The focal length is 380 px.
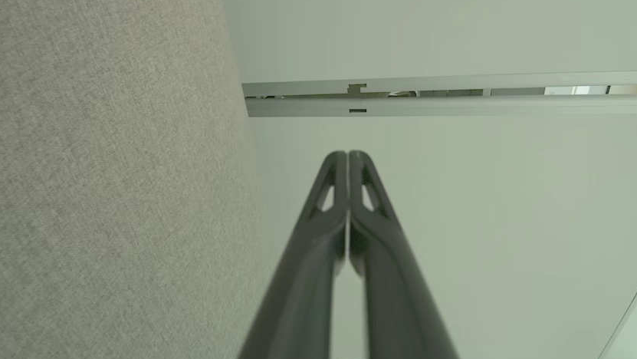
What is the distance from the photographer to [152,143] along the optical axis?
0.822 ft

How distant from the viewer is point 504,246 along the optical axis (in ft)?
3.02

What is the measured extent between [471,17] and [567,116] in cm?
29.4

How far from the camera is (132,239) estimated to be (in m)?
0.24

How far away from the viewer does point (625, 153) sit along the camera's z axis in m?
0.75

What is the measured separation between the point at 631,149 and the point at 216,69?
0.86m

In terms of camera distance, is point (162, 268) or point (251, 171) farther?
point (251, 171)

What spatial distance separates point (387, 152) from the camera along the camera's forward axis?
2.600ft

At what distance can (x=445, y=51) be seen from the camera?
0.66 m

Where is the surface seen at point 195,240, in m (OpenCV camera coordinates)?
(-0.098, 0.048, 0.311)

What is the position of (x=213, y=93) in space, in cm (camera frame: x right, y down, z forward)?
(-9.6, -8.0, 34.2)

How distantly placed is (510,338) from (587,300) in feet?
0.81

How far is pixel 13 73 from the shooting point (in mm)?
157

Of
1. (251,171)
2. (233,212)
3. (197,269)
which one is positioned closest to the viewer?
(197,269)

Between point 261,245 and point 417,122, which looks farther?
point 417,122

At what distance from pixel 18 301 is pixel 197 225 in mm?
150

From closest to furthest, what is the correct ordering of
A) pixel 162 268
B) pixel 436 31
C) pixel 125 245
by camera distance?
pixel 125 245
pixel 162 268
pixel 436 31

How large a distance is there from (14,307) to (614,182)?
100.9 cm

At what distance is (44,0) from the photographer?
0.551 ft

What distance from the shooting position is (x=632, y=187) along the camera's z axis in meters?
0.80

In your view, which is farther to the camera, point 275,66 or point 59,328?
point 275,66

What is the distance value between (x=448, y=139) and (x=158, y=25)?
63.9 centimetres

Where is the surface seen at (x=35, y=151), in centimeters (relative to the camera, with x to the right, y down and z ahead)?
(-12.7, -1.3, 17.0)
